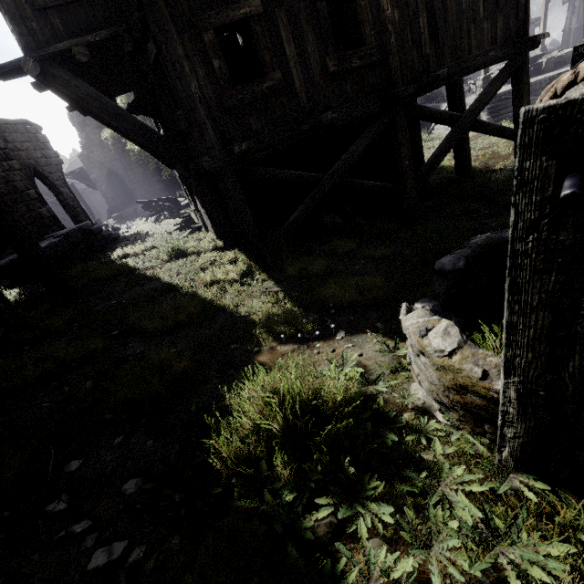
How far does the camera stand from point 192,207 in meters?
12.2

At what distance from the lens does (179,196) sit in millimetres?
18562

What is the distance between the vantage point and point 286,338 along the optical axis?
139 inches

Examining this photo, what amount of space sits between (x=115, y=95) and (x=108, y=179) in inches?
918

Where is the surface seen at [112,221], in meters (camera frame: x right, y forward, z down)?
(-17.73, 28.88, -6.99)

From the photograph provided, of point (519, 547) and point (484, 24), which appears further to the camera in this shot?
point (484, 24)

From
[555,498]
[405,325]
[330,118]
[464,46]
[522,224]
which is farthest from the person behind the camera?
[464,46]

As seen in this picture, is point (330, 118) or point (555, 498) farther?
point (330, 118)

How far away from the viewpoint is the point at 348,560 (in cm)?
134

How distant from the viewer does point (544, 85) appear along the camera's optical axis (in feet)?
56.5

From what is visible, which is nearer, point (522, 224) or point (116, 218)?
point (522, 224)

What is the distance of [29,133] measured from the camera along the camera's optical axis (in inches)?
627

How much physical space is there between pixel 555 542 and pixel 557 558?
0.19 feet

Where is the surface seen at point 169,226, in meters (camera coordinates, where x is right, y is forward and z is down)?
(-6.27, 14.91, -3.33)

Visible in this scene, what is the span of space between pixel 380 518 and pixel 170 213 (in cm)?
1828

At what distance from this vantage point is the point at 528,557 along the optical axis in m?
1.26

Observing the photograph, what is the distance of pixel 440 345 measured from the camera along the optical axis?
5.85 feet

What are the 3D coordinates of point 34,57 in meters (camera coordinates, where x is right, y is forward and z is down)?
(-5.23, 5.92, -4.77)

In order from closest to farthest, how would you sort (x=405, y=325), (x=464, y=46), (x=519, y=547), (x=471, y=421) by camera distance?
(x=519, y=547)
(x=471, y=421)
(x=405, y=325)
(x=464, y=46)

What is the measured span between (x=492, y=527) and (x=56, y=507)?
255 centimetres

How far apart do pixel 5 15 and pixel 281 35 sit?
17.9 feet

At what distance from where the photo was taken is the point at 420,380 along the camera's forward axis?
7.31 ft

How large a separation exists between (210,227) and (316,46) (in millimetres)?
5706
